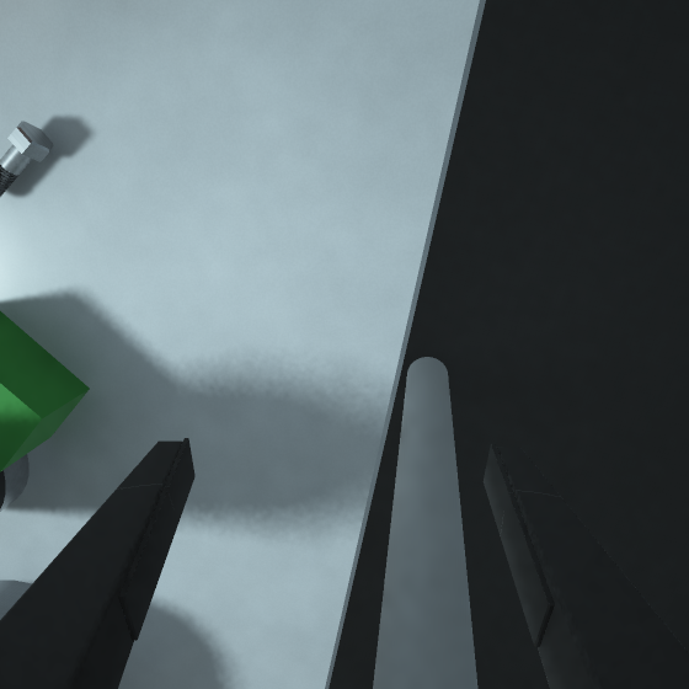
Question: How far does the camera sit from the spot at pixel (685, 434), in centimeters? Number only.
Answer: 111.7

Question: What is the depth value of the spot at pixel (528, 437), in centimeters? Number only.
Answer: 117.3

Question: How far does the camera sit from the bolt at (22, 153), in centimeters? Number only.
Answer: 19.3

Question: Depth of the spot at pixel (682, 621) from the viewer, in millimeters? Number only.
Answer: 1257

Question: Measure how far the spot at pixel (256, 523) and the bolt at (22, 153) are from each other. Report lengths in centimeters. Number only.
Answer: 17.9

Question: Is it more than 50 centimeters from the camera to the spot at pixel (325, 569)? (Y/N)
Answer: N

